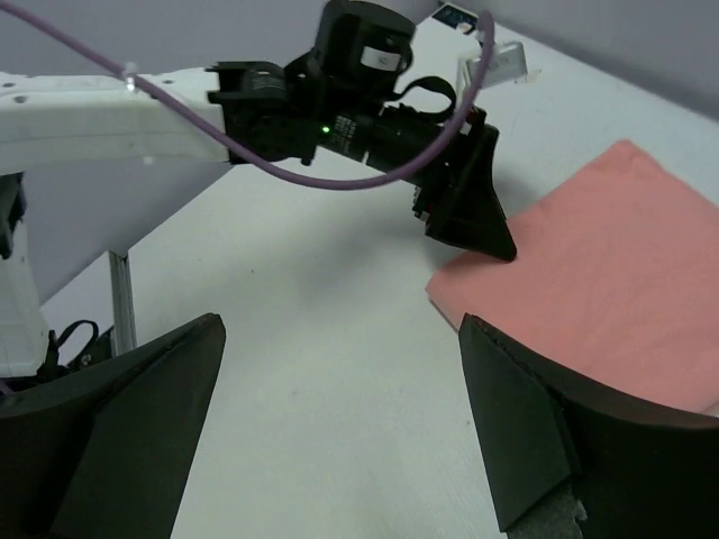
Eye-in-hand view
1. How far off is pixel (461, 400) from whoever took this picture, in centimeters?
Approximately 38.6cm
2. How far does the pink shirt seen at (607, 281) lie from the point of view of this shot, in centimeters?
Approximately 35.5cm
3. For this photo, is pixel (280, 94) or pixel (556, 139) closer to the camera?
Pixel (280, 94)
